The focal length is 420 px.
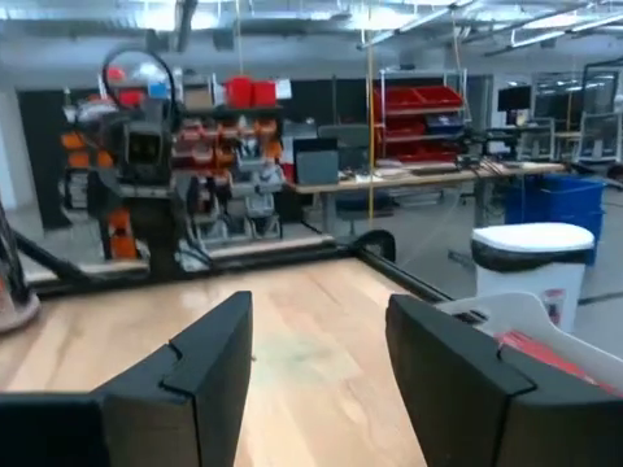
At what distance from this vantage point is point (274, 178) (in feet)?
7.366

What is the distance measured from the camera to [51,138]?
136.51 inches

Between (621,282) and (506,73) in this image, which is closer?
(621,282)

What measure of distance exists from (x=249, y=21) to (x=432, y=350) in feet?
15.837

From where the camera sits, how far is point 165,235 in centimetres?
70.4

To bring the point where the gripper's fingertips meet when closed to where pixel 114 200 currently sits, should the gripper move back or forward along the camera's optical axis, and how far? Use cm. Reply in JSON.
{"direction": "forward", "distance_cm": 34.2}

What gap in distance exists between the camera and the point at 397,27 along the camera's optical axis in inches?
183.01

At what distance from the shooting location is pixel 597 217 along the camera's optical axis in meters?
2.806

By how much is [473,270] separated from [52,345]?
2714mm

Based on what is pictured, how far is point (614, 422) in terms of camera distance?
0.045 meters

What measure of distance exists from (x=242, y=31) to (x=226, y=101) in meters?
2.580

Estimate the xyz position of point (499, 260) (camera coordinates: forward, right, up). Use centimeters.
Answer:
(166.7, 70.9, -10.2)

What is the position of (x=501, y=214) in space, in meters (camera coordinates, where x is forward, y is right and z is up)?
(2.974, 1.280, 0.127)

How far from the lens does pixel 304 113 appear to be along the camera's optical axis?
4.443 m

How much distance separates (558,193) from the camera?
267.4 centimetres

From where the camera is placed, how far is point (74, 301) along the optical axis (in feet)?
2.144

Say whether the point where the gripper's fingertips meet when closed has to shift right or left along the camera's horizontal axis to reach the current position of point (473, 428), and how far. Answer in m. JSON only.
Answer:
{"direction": "right", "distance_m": 0.024}

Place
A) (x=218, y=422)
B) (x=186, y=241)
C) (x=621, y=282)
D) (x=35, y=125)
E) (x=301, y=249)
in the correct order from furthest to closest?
1. (x=35, y=125)
2. (x=621, y=282)
3. (x=301, y=249)
4. (x=186, y=241)
5. (x=218, y=422)

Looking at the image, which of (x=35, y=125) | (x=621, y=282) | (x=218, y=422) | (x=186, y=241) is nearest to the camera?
(x=218, y=422)

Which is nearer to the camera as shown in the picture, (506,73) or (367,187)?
(367,187)

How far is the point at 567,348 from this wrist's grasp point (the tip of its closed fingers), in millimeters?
364

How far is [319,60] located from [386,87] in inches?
30.31

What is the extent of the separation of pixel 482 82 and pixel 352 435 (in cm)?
528.5

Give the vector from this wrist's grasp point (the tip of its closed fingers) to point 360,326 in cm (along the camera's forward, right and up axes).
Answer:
(43.7, 5.9, -9.9)

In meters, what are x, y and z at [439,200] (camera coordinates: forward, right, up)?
(4.770, 1.388, 0.362)

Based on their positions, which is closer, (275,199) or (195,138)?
(195,138)

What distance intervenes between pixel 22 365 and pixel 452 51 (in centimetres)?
530.1
